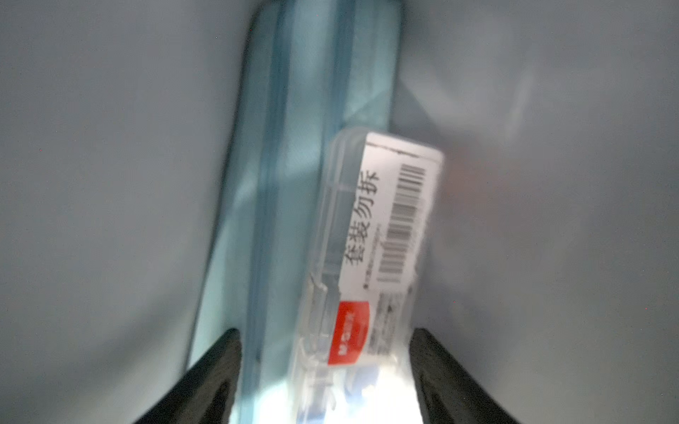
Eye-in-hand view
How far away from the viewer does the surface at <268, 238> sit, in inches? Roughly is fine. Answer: 4
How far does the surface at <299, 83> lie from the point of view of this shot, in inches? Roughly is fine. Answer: 4
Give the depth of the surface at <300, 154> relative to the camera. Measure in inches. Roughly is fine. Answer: 4
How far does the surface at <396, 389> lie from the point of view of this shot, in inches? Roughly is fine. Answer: 4
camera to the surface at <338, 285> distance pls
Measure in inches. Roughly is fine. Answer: 4
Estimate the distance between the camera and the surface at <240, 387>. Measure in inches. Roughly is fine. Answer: 4
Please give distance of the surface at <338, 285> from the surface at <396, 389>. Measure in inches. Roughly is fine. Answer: 2
